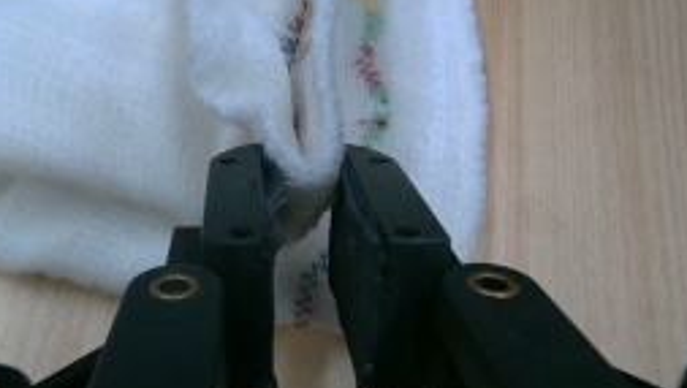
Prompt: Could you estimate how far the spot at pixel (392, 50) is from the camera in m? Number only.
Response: 0.136

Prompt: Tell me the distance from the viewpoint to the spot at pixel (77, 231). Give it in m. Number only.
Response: 0.099

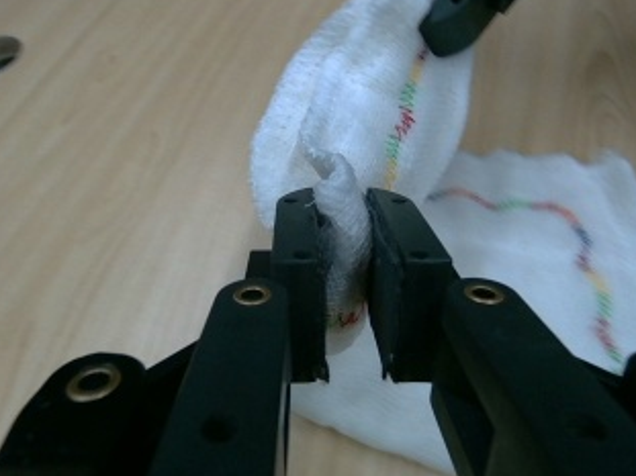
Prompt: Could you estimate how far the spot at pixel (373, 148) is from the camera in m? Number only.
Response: 0.112

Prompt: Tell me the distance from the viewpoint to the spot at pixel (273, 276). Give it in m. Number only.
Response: 0.078

